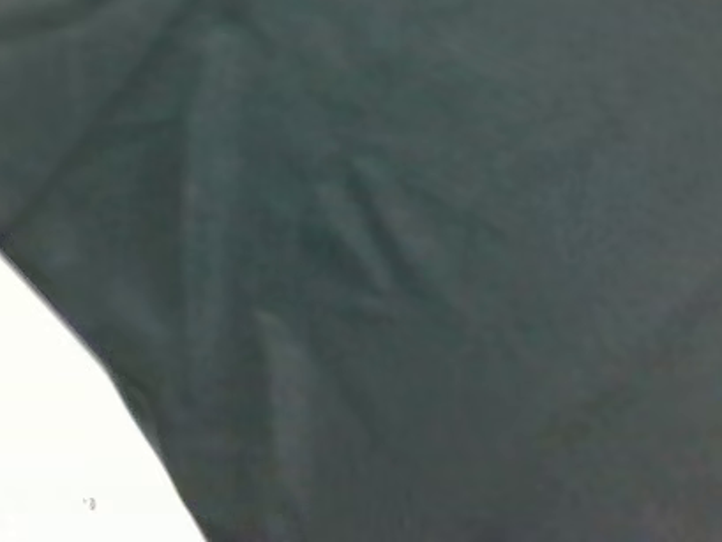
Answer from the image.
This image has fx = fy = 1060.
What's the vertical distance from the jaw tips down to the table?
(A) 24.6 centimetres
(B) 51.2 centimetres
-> A
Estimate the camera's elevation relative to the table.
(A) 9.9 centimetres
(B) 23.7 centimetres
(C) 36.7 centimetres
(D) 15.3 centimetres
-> C
